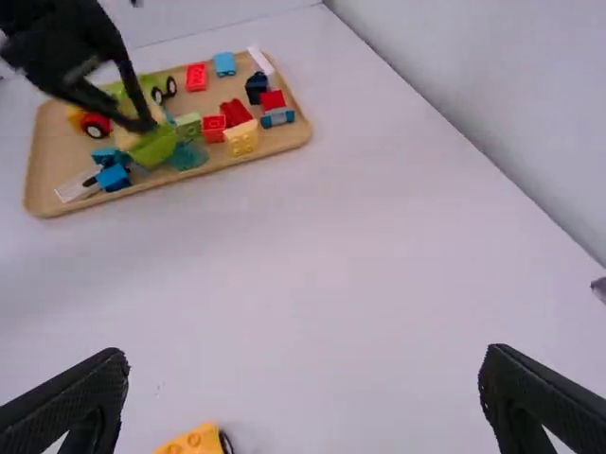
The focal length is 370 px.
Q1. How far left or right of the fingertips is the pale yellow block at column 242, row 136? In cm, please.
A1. Left by 8.1cm

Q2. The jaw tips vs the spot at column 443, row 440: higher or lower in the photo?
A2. Higher

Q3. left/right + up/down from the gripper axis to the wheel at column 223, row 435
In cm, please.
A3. Left by 6.4cm, down by 19.8cm

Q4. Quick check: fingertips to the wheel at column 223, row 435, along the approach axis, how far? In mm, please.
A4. Approx. 120mm

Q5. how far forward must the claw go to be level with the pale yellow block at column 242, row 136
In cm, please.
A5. Approx. 41.2cm

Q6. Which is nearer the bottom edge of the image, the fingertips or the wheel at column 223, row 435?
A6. The wheel at column 223, row 435

